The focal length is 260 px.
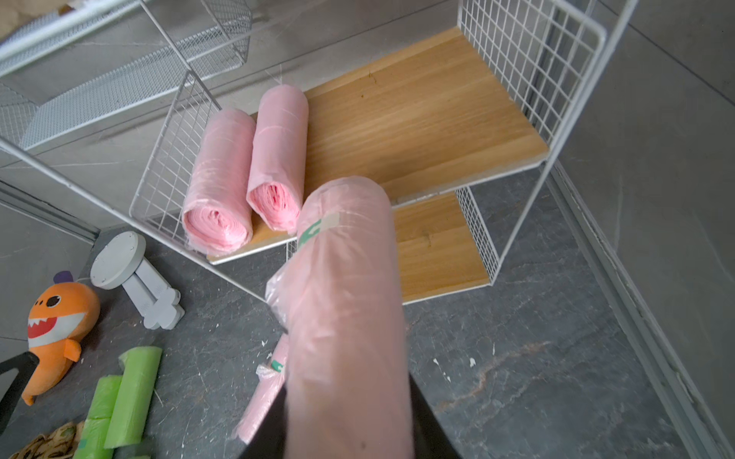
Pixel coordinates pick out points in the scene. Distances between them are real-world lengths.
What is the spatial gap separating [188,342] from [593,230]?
0.718 metres

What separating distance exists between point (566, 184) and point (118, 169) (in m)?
0.926

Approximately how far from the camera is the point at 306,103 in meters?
0.259

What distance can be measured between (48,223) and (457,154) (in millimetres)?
1018

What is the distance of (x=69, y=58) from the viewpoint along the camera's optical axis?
404 millimetres

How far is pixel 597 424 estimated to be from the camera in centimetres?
29.0

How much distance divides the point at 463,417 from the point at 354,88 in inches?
15.57

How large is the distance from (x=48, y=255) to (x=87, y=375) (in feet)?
1.268

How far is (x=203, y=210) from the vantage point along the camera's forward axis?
0.200 m

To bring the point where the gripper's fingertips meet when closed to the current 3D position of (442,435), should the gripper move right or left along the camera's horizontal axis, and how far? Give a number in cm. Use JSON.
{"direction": "right", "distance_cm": 2.0}

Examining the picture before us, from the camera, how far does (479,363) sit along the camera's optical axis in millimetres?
347

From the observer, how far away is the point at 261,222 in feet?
0.755

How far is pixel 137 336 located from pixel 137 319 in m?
0.036

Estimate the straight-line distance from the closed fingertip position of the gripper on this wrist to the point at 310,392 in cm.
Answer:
3.1

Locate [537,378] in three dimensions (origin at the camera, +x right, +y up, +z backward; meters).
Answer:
(0.231, -0.175, -0.323)

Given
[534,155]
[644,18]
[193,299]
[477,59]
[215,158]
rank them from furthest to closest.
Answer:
[193,299], [644,18], [477,59], [215,158], [534,155]

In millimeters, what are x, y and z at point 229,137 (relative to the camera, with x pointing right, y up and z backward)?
(-114, 80, -237)

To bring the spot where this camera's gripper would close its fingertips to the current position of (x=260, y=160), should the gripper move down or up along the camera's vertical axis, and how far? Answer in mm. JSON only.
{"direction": "up", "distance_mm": 98}

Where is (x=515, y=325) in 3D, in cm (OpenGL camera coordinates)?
(22.4, -12.4, -35.5)

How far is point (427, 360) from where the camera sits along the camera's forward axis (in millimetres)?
364

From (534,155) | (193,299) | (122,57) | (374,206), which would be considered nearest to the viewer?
(374,206)

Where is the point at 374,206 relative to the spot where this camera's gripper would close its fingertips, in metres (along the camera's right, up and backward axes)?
(0.009, 0.060, -0.022)

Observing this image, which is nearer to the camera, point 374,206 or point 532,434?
point 374,206

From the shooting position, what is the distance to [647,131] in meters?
0.318

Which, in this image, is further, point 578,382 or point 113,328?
point 113,328

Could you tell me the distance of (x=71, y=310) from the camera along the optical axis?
513 millimetres

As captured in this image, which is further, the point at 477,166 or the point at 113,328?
the point at 113,328
